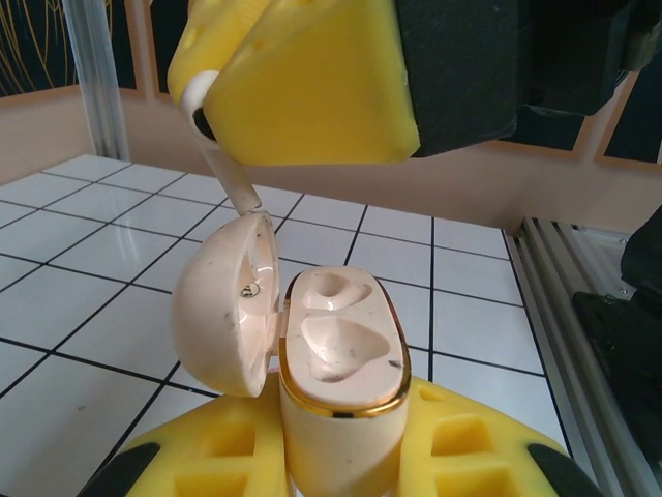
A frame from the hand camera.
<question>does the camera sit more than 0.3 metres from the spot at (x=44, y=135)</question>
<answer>yes</answer>
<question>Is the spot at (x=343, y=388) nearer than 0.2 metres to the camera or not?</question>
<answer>yes</answer>
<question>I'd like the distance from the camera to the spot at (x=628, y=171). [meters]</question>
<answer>0.583 metres</answer>
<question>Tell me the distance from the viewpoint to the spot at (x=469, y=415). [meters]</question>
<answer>0.069 metres</answer>
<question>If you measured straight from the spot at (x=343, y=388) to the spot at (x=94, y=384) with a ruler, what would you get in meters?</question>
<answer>0.309 metres</answer>
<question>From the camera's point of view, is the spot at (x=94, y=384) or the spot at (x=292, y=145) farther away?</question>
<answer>the spot at (x=94, y=384)</answer>
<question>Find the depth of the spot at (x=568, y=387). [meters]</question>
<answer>0.344 metres</answer>
